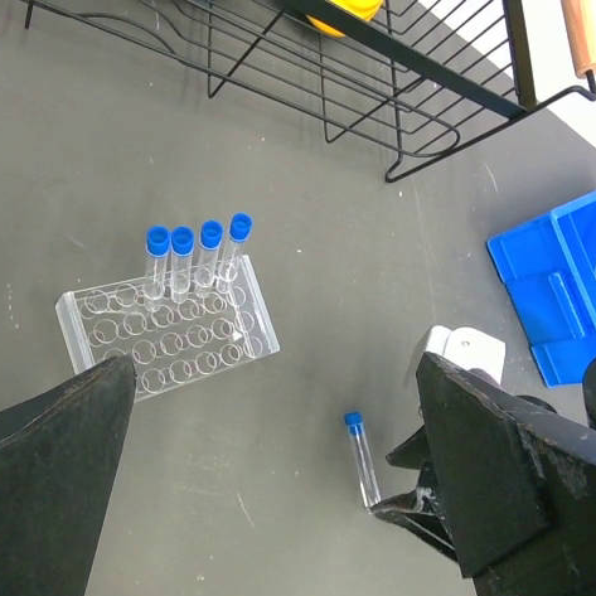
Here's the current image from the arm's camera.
- Suppose a fan blew on the blue cap near (159, 233) from the side that faces the centre of the picture. Which way would it get pushed, right or left?
- left
- If we cropped this photo down to only its right half, would the blue cap near (159, 233) still be in it?
- no
